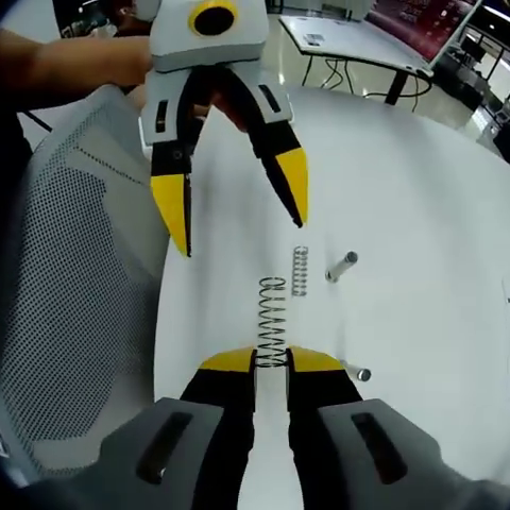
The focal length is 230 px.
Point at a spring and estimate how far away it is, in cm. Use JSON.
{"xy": [299, 287], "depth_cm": 23.3}
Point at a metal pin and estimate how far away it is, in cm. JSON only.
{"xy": [351, 259], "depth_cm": 18.5}
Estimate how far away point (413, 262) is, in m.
0.248
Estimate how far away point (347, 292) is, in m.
0.232
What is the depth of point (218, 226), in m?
0.260
